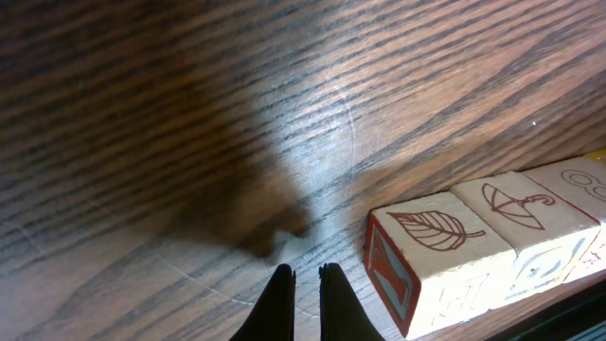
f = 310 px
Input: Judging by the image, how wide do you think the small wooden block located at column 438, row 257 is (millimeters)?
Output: 41
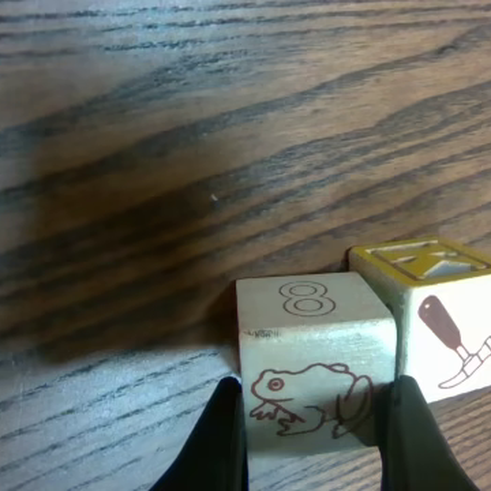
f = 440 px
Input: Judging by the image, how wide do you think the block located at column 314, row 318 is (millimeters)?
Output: 30
